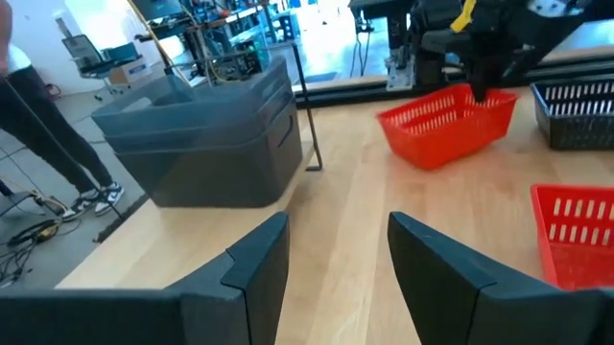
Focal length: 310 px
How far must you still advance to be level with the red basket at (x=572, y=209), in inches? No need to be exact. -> The gripper's remaining advance to be level with the red basket at (x=572, y=209) is 5 in.
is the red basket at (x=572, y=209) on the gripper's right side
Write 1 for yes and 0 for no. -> 1
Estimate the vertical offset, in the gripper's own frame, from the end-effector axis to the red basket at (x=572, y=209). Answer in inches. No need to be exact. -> For the arm to point straight at the red basket at (x=572, y=209), its up/down shift in the end effector's frame is 2 in down.
